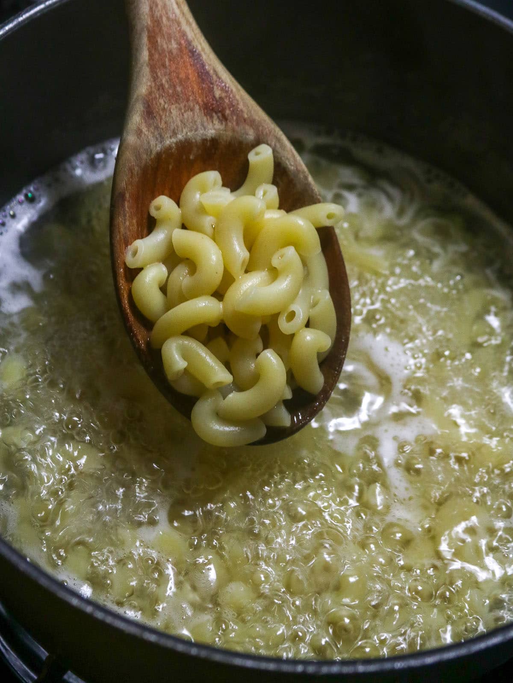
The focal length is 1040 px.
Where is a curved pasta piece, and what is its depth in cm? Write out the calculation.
Location: (237, 231)
Opposite edges: (228, 271), (245, 197)
Span in pixels = √((245 − 228)² + (271 − 197)²) = 76 px
Real span ≈ 2.2 cm
Distance from the camera = focal length × real span ÷ span in pixels = 1040 × 2.2 ÷ 76 = 30.1 cm
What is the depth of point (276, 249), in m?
0.30
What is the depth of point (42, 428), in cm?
31.3
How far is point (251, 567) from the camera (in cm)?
29.4
